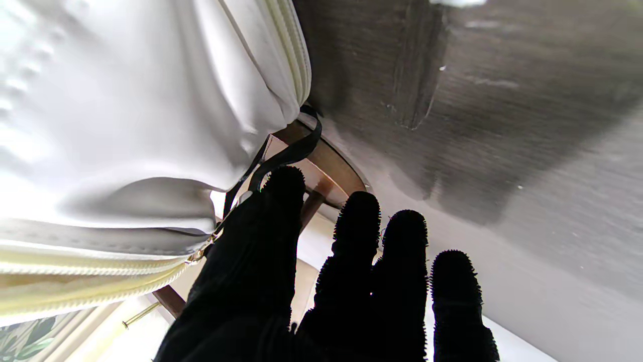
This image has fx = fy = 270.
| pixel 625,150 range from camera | 5.5 cm. |
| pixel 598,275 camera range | 10.5 cm. |
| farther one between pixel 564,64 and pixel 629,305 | Pixel 629,305. |
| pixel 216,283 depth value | 6.9 cm. |
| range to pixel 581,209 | 7.8 cm. |
